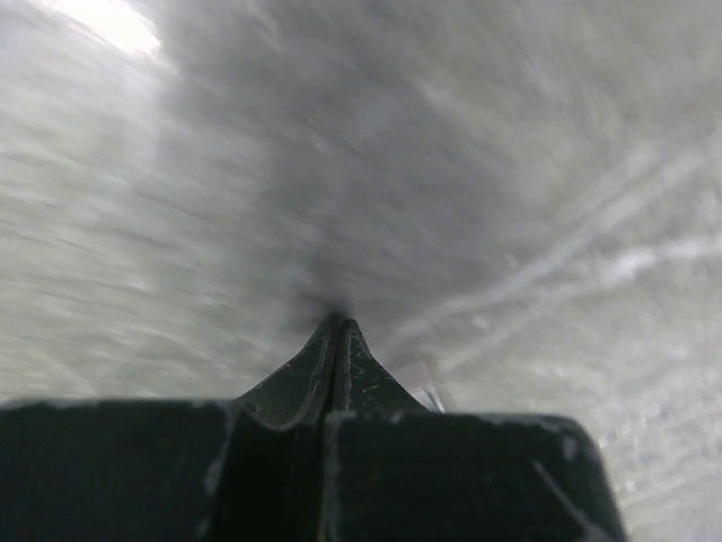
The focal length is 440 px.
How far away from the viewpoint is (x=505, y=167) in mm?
122

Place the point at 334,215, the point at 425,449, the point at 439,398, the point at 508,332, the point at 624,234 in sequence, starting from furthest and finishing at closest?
1. the point at 439,398
2. the point at 508,332
3. the point at 624,234
4. the point at 334,215
5. the point at 425,449

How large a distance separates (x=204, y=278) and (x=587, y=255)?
12.5 cm

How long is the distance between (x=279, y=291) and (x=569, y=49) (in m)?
0.101

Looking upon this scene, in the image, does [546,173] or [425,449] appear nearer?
[425,449]

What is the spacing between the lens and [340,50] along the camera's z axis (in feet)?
0.314

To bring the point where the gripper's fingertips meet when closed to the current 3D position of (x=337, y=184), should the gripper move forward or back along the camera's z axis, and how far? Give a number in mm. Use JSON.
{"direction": "back", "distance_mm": 32}

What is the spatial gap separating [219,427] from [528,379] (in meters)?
0.186

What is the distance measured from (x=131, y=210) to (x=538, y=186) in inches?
4.40

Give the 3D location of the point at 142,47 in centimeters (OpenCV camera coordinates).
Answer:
(-4.4, -4.6, 8.9)

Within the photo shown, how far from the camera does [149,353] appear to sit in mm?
146

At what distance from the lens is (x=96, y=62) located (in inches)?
3.52

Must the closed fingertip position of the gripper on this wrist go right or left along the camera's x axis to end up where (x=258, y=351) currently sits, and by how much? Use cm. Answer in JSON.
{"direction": "left", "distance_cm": 2.9}

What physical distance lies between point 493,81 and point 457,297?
72mm

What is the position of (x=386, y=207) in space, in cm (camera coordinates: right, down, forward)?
(0.8, -1.9, 12.4)

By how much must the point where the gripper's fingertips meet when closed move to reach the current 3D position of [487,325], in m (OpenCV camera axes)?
(0.054, 0.002, 0.016)

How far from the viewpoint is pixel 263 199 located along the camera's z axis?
0.116 m

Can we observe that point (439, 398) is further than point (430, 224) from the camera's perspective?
Yes

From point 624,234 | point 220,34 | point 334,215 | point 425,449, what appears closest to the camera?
point 425,449

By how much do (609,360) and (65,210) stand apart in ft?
0.692

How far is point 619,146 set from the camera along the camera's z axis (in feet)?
0.404

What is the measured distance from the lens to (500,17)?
9.6cm

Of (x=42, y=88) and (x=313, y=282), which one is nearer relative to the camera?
(x=42, y=88)

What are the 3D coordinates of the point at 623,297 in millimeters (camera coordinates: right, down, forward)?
(101, 9, 168)

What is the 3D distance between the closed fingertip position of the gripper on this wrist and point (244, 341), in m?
0.034

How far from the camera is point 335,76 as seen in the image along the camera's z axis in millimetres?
99

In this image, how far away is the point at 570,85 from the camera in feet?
0.358
